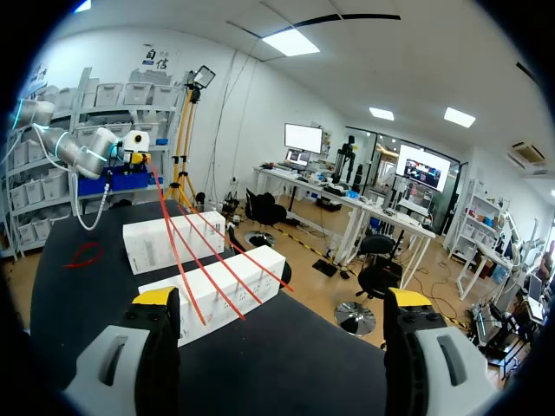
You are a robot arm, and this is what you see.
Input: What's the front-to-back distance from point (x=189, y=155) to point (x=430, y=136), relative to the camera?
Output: 1.1 m.
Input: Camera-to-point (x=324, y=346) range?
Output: 0.3 m.
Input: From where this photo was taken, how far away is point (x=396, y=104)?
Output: 2.7 m.
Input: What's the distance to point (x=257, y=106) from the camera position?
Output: 2.8 m.
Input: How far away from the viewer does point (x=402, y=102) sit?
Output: 2.5 m.
